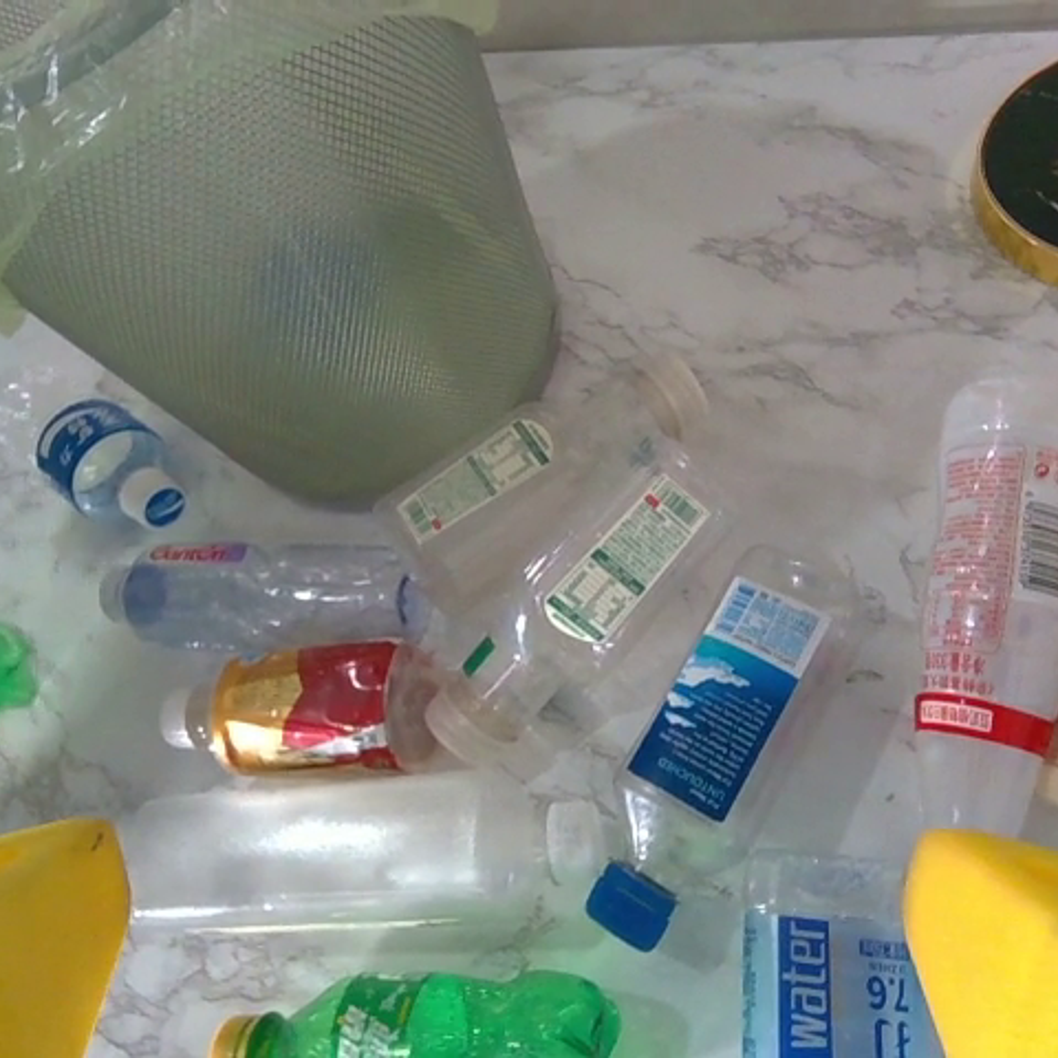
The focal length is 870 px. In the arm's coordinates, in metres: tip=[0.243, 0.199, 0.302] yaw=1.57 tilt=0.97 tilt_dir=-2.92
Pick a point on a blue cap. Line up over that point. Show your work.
Blue cap: at (631, 907)
Spot straight below the gripper: (735, 966)
Error right in the picture ≈ -0.037 m
Error up in the picture ≈ 0.021 m
Picture right, in the arm's axes = (cos(yaw), sin(yaw)) = (cos(1.57), sin(1.57)) = (0.001, 1.000)
Picture up, in the arm's axes = (-sin(yaw), cos(yaw)) = (-1.000, 0.001)
Move = error right × picture right + error up × picture up = -0.037 × (0.001, 1.000) + 0.021 × (-1.000, 0.001) = (-0.021, -0.037) m
New position = tip + move = (0.243, 0.199) + (-0.021, -0.037) = (0.222, 0.162) m
Distance to move = √((-0.021)² + (-0.037)²) = 0.043 m
Lined up to begin with (within 0.02 m)? 0.043 ≥ 0.02, so no
